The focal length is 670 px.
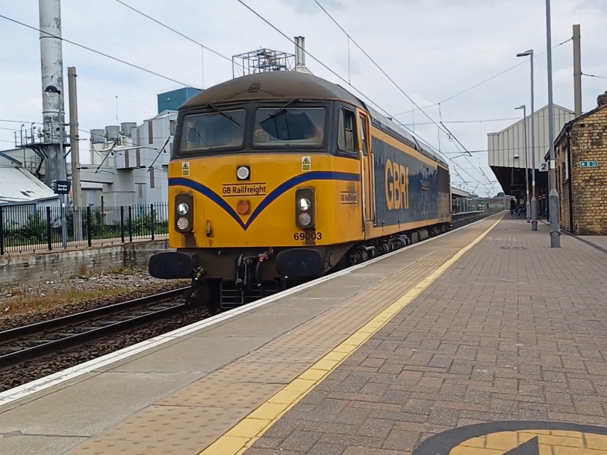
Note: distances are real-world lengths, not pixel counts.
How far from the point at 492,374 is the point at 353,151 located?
19.8 ft

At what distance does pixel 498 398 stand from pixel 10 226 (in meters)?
16.7

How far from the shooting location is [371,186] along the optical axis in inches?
443

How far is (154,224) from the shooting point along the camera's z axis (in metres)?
25.9

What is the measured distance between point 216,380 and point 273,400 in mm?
679

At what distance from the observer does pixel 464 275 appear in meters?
10.7

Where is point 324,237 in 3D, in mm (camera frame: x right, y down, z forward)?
(294, 141, 9340)

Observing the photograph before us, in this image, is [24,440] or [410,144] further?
[410,144]

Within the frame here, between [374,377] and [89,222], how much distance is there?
60.6ft

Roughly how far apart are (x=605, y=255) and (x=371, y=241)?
17.4 feet

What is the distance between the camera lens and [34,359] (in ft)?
26.7

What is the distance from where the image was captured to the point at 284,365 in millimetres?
5047

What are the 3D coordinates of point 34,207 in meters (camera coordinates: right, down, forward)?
(-7.85, -0.58, 19.90)

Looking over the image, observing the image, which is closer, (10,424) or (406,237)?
(10,424)

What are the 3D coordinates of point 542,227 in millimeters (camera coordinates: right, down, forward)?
(11739, -19, 32269)

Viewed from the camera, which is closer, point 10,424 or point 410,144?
point 10,424

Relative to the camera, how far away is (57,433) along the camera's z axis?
12.3 ft

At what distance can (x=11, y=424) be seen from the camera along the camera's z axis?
3910 millimetres

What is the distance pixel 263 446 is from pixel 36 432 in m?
1.30

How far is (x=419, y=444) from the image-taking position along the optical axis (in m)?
3.47

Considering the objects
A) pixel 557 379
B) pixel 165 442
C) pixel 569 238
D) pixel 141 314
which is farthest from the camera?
pixel 569 238

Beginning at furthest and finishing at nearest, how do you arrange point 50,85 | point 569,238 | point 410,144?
point 50,85, point 569,238, point 410,144

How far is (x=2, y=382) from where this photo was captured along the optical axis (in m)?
7.22
